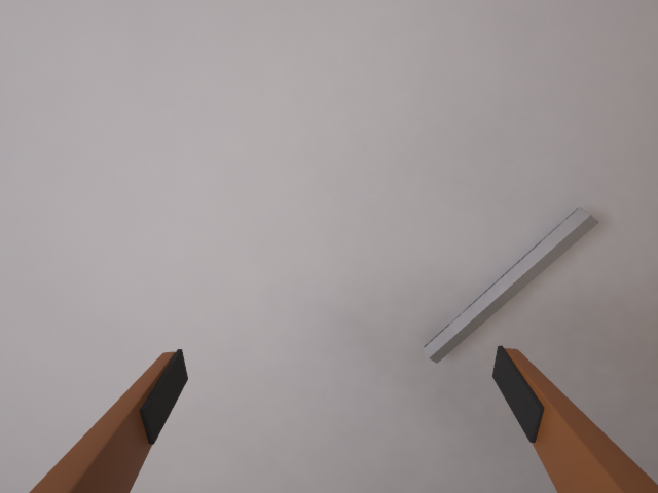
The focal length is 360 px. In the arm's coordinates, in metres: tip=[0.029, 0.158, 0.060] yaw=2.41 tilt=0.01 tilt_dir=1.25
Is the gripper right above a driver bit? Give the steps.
Driver bit: pixel (511, 282)
Where the gripper would land: (336, 259)
Offset right in the picture ≈ 0.061 m
Offset up in the picture ≈ -0.007 m
Picture right, in the arm's axes = (cos(yaw), sin(yaw)) = (cos(2.41), sin(2.41)) = (-0.744, 0.668)
Picture up, in the arm's axes = (-sin(yaw), cos(yaw)) = (-0.668, -0.744)
Move = offset right * picture right + offset up * picture up = 0.061 * (-0.744, 0.668) + (-0.007) * (-0.668, -0.744) = (-0.041, 0.046) m
Target = tip + move = (0.029, 0.158) + (-0.041, 0.046) = (-0.012, 0.204) m
Length of the move = sqrt((-0.041)^2 + 0.046^2) = 0.062 m
Lined up (within 0.02 m)? 0.062 >= 0.02, so no
